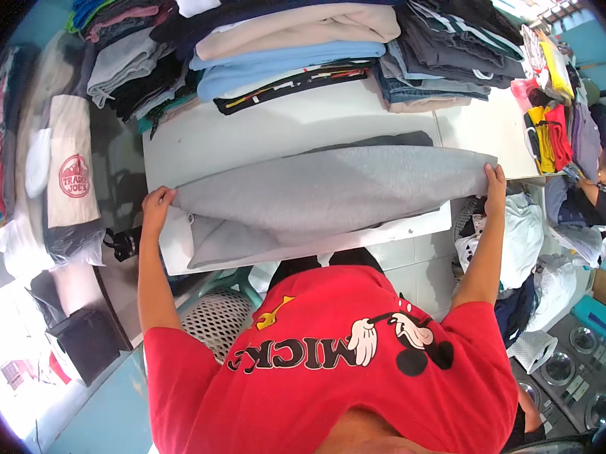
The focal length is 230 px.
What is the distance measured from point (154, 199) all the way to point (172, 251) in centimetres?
20.9

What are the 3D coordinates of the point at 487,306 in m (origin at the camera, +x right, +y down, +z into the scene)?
(0.295, 0.127, 0.268)

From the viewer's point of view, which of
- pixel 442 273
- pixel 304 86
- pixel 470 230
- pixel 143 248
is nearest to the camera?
pixel 143 248

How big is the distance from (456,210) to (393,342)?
3.813ft

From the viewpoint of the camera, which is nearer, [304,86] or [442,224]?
[304,86]

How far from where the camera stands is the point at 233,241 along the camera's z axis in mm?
498

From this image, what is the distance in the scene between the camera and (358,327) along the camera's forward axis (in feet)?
0.88

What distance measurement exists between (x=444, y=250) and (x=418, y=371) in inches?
48.46

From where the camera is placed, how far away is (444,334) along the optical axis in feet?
0.74

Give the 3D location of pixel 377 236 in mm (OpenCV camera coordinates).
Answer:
(176, 23, 526)

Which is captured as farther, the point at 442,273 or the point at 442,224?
the point at 442,273

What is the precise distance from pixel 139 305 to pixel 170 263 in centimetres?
27.9

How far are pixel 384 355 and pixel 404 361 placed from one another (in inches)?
0.99

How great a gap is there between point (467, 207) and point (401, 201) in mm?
860

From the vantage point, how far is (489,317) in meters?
0.24

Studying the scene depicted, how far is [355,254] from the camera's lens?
0.75m

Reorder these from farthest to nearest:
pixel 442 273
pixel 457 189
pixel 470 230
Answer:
pixel 442 273, pixel 470 230, pixel 457 189

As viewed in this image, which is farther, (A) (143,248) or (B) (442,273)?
(B) (442,273)

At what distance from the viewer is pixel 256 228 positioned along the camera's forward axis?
46.4cm

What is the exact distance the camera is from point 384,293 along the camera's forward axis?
346 millimetres

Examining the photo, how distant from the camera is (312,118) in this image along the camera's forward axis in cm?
49.0

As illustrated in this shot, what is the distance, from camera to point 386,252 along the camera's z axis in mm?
1239

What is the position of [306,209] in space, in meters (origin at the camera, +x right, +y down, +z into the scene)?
(0.008, -0.034, 0.452)
